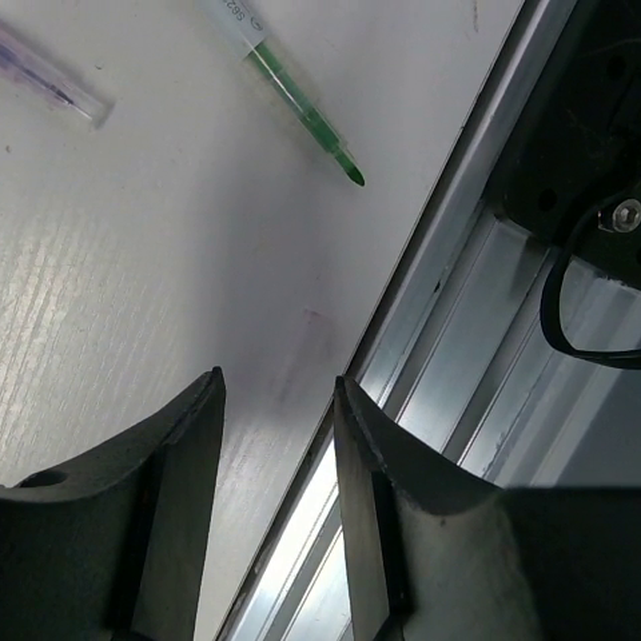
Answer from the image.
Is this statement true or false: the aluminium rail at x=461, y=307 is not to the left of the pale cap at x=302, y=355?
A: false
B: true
B
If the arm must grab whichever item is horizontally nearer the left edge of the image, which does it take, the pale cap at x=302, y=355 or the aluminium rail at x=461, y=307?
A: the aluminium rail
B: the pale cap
B
